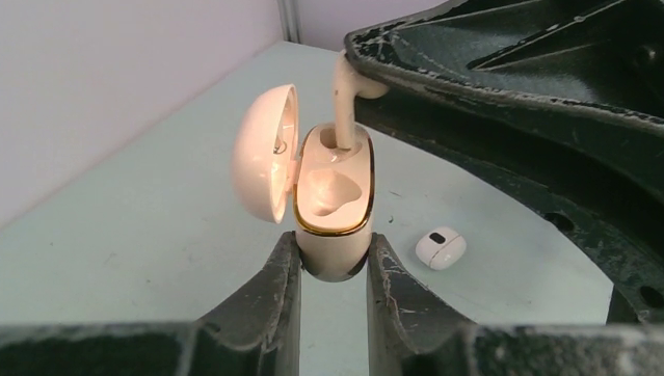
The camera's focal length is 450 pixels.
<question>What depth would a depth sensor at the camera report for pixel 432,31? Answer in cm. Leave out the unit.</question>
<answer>12.9</answer>
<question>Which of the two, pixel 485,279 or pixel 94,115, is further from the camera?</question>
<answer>pixel 94,115</answer>
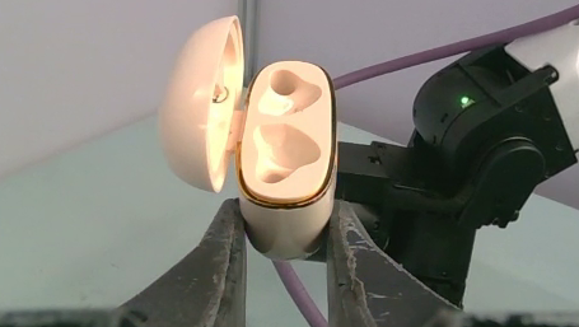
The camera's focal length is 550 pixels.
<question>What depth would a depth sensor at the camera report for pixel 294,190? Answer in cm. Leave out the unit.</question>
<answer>11.8</answer>
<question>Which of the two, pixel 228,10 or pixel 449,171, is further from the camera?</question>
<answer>pixel 228,10</answer>
